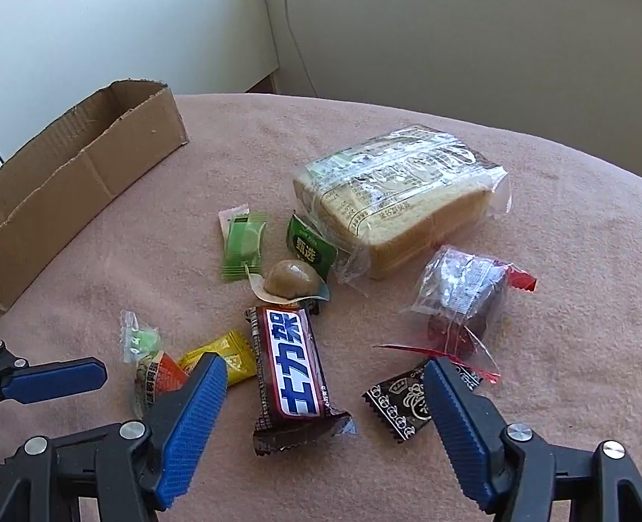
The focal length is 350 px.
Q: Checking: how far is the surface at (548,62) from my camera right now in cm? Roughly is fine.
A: 46 cm.
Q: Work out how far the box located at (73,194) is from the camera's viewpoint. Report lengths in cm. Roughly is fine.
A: 24 cm.
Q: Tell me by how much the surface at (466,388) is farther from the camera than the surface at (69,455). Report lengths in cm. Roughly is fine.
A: 3 cm.
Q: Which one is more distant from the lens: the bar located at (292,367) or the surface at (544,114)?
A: The surface at (544,114).
